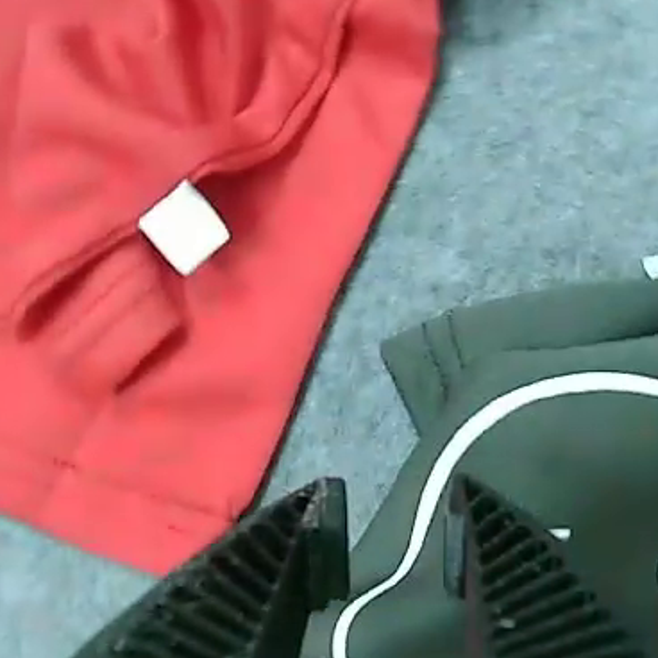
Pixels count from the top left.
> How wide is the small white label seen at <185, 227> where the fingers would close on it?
1.6 centimetres.
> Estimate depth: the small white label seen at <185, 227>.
18.7 centimetres.
